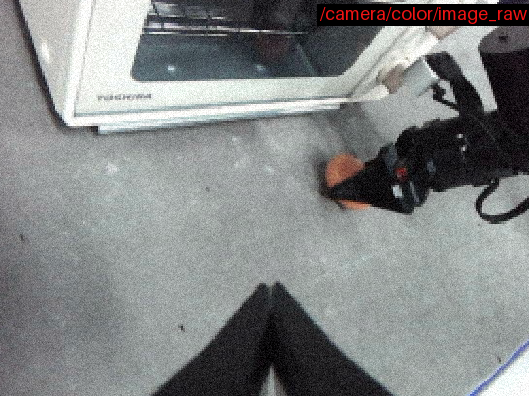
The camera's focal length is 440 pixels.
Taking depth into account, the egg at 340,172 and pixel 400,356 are 17.7 cm apart.
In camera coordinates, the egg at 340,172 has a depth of 43.6 cm.
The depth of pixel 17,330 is 27.2 cm.
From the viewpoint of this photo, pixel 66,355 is 27.7 cm away.
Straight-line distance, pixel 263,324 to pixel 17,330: 23.3 cm.
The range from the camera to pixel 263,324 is 10.0 cm.
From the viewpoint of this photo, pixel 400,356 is 38.8 cm away.
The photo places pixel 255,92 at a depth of 40.0 cm.
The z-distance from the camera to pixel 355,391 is 6.9 cm.
